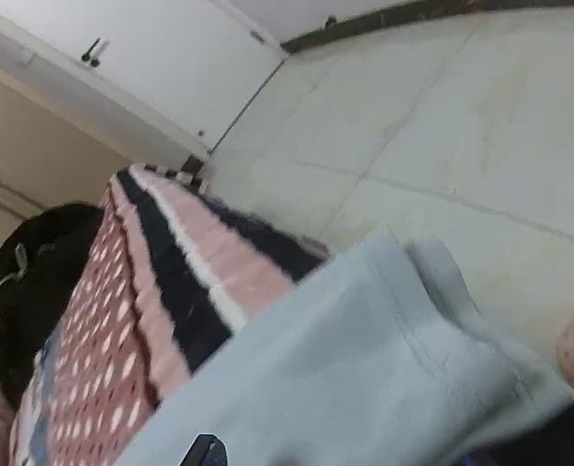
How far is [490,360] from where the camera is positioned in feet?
0.35

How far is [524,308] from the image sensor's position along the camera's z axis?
62.0 centimetres

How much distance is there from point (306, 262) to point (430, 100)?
110.3cm

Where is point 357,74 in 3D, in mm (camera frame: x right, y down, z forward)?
(269, -664, 1684)

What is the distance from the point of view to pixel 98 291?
0.57 metres

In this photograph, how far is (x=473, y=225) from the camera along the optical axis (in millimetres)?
804

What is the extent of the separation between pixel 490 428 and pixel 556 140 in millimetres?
863

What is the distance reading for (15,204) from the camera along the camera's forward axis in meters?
1.70

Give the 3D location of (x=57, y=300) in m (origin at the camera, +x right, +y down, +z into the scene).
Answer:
(-0.482, 0.114, 0.813)

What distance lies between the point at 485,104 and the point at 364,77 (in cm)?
70.9

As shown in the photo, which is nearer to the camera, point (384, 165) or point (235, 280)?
point (235, 280)

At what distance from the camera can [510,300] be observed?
0.65 metres

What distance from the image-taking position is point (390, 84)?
1.41m

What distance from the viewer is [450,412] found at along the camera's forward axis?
0.10 meters

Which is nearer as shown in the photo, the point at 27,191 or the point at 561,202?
the point at 561,202

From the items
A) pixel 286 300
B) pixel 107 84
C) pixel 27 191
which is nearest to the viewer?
pixel 286 300

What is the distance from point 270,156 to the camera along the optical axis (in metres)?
1.83

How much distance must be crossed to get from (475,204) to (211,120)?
2.04 meters

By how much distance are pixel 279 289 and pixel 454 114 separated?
1012 mm

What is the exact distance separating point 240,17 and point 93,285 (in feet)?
7.72

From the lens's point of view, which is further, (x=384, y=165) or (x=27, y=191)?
(x=27, y=191)

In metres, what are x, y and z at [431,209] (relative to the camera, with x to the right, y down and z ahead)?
(0.315, -0.060, 0.924)

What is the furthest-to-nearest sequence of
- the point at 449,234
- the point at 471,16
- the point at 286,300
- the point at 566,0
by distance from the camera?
the point at 471,16 → the point at 566,0 → the point at 449,234 → the point at 286,300
